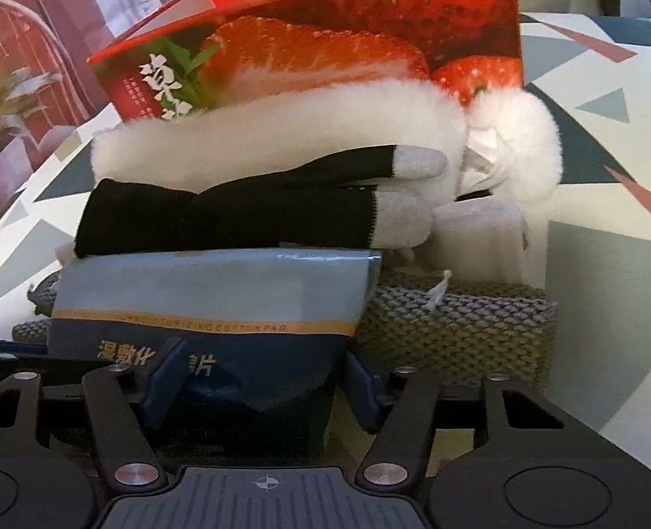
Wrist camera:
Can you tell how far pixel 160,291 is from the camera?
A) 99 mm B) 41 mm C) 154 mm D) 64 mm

C) 154 mm

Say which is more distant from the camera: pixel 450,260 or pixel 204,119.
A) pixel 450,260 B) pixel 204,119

B) pixel 204,119

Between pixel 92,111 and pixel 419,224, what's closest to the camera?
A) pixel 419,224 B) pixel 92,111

A) pixel 419,224

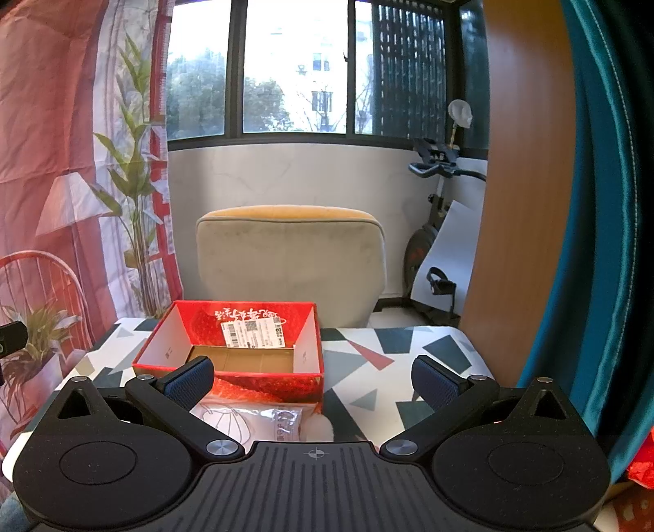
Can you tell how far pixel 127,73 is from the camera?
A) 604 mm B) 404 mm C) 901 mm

A) 604 mm

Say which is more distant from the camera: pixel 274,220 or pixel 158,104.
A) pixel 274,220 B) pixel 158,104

B) pixel 158,104

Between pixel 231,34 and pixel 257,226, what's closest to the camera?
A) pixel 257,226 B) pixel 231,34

A) pixel 257,226

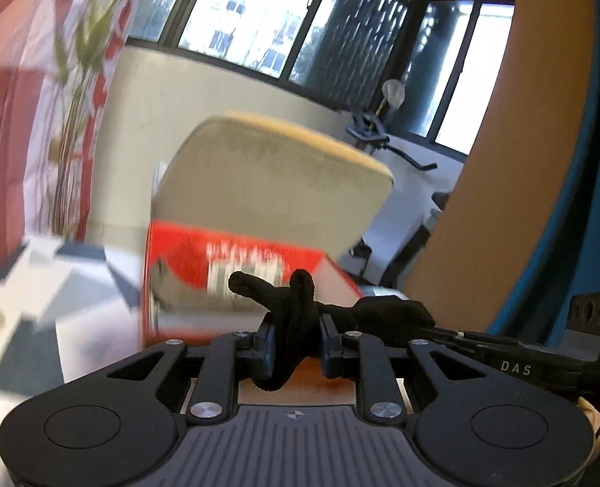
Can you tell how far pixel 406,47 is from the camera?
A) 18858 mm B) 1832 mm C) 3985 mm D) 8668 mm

B) 1832 mm

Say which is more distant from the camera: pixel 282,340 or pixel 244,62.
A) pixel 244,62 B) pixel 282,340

A) pixel 244,62

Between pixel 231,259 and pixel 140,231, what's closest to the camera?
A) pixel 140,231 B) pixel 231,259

B) pixel 231,259

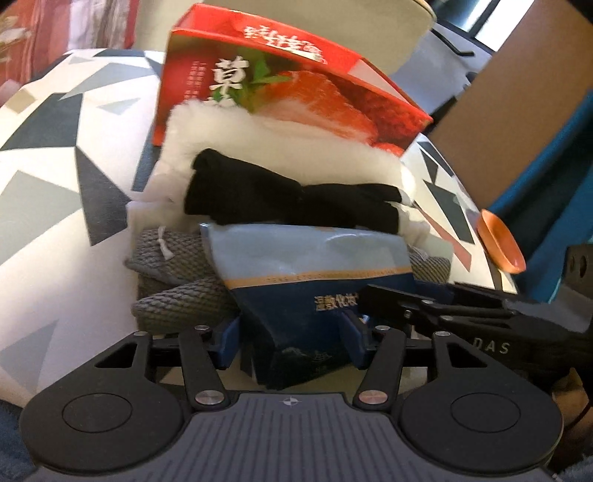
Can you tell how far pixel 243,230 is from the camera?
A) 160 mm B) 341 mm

A) 160 mm

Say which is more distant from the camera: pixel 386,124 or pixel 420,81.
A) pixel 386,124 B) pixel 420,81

B) pixel 420,81

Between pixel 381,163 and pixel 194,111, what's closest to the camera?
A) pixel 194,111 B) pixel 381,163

A) pixel 194,111

